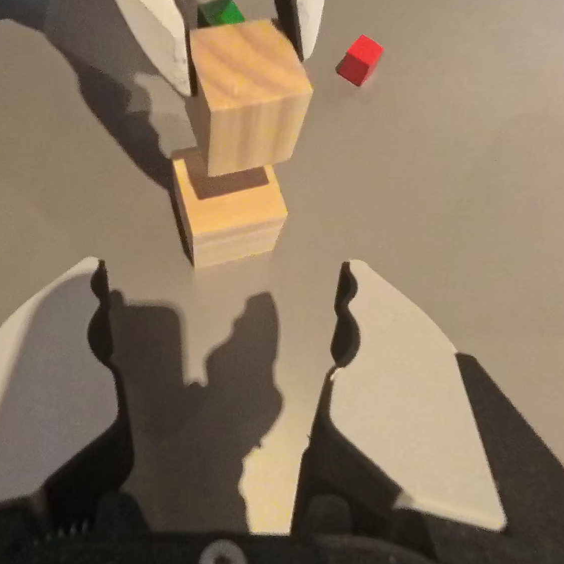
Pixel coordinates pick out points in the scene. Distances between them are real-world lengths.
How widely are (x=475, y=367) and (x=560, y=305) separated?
234 mm

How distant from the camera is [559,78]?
349 mm

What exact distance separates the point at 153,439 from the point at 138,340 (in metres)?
0.055

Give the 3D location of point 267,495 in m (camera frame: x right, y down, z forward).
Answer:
(-0.010, 0.114, 0.213)

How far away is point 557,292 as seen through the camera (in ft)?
0.942

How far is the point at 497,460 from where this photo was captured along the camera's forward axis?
2.83 inches

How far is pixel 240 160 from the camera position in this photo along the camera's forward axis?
17.0 cm

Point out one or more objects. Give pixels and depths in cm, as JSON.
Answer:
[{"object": "big cube", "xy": [229, 219], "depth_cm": 20.3}, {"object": "small green cube", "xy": [220, 11], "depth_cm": 27.7}, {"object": "small red cube", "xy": [360, 59], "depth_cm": 29.3}, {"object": "medium cube", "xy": [247, 94], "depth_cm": 14.3}, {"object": "grey table", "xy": [474, 224], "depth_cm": 29.2}]

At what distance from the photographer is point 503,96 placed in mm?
333

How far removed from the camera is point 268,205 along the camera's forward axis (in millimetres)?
210

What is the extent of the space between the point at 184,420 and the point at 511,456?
177 millimetres

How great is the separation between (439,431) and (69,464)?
6.3 centimetres

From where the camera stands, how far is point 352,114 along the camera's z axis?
30.3 centimetres

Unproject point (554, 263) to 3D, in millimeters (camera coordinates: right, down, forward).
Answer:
(173, -11, 293)

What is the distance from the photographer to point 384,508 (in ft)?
0.217
